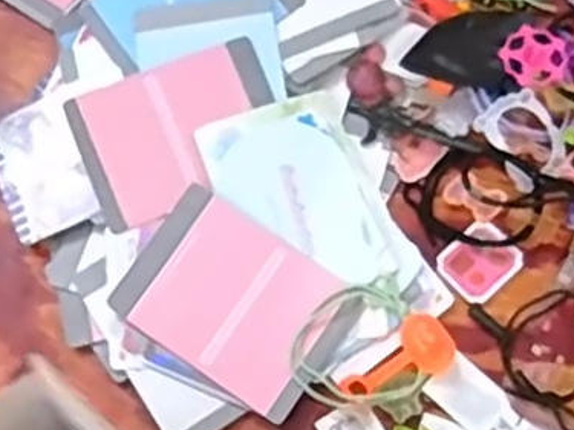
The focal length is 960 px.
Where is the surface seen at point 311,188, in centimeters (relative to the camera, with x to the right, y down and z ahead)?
(1.1, -1.1, 41.0)

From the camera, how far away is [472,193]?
419mm

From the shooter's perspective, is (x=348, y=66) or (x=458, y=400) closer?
(x=458, y=400)

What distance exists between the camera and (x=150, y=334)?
15.54 inches

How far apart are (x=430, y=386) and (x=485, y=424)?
0.088ft

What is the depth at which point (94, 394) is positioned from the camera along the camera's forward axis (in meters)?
0.403

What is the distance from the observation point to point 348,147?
417 mm

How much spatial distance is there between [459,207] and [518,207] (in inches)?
1.02

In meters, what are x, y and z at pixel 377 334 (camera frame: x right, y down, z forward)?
(0.038, 0.050, 0.398)

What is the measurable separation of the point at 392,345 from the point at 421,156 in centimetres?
9.0

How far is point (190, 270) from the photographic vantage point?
401 mm

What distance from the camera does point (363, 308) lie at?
398mm

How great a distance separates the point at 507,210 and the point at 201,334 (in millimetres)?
144

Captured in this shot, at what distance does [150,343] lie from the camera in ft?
1.299

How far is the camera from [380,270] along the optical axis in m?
0.404

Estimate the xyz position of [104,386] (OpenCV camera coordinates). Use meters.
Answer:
(-0.077, 0.072, 0.405)

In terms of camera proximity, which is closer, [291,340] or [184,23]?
[291,340]

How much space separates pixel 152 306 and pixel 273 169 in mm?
78

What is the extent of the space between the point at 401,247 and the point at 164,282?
10.1cm

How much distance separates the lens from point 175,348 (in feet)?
1.293

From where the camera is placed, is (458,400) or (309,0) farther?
(309,0)
